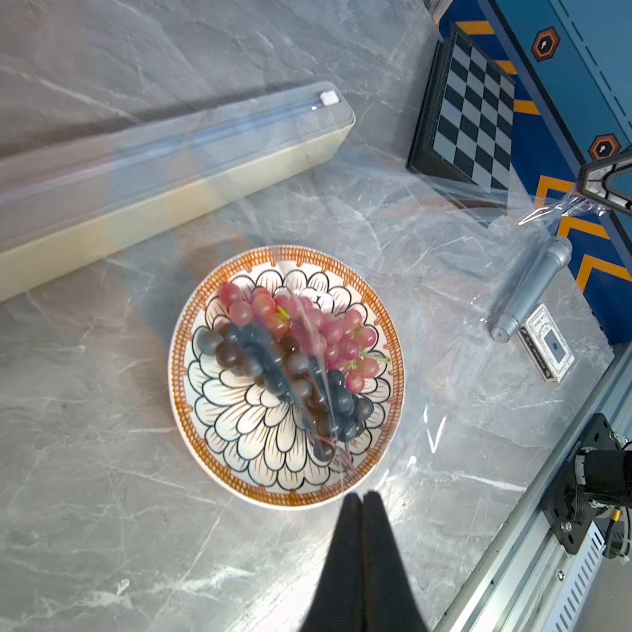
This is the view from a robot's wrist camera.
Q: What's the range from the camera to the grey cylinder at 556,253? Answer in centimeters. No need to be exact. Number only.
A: 54
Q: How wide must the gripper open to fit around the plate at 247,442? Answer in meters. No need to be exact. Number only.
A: 0.20
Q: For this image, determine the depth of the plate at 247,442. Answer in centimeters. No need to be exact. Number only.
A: 28
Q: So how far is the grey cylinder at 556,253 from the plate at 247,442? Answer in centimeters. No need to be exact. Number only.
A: 50
